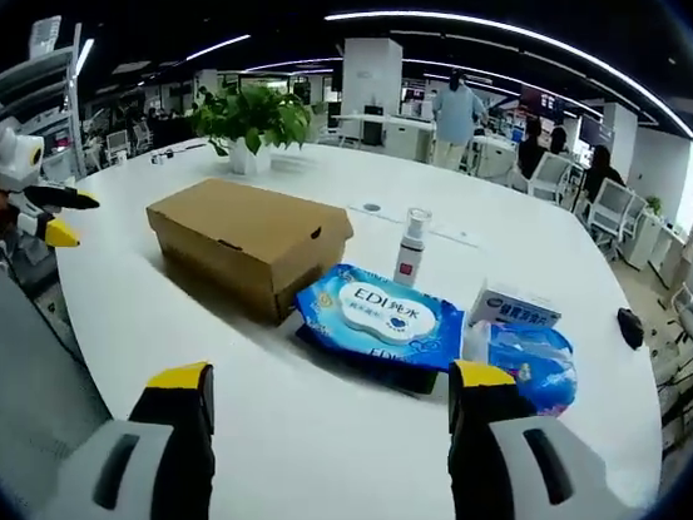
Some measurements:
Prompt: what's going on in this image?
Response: A two-jaw gripper with yellow tips is over a white table holding a few packaged items and a potted plant, in an open office with people in the background.

Prompt: I'd like the distance from the camera to the point at x=278, y=181. Measure in m.
Response: 0.719 meters

Prompt: distance camera the small spray bottle located at x=410, y=247
Measure in m.
Response: 0.301 meters

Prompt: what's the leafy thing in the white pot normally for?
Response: It's a potted plant, normally used to decorate a room.

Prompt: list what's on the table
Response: A brown cardboard box, a blue EDI wipes pack, a small clear-capped bottle, a small white box, another blue plastic pack, a dark mouse-like object and a potted plant.

